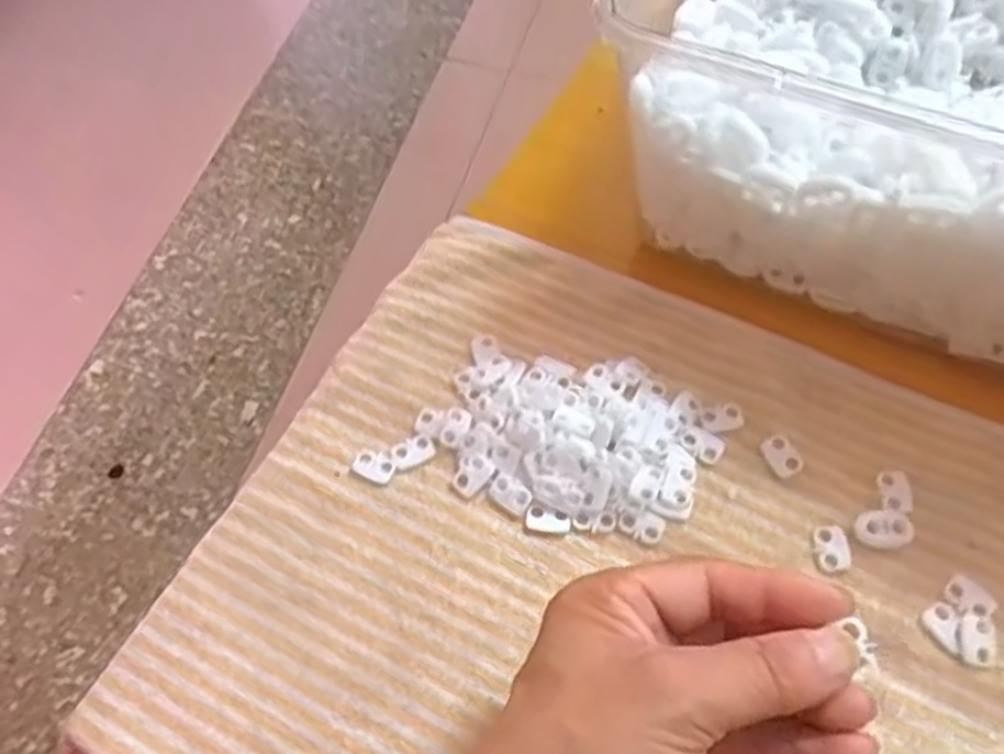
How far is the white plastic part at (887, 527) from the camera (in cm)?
34.0
